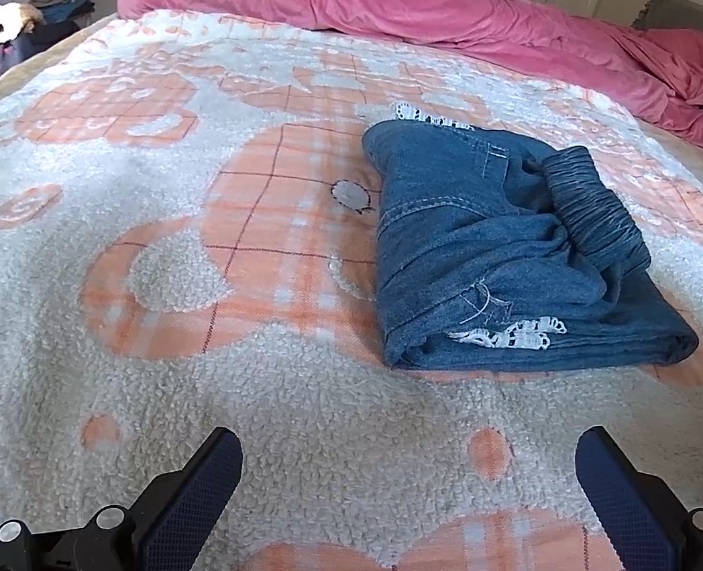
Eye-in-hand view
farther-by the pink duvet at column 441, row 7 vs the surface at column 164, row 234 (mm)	474
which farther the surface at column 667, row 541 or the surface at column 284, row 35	surface at column 284, row 35
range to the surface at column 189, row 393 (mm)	142
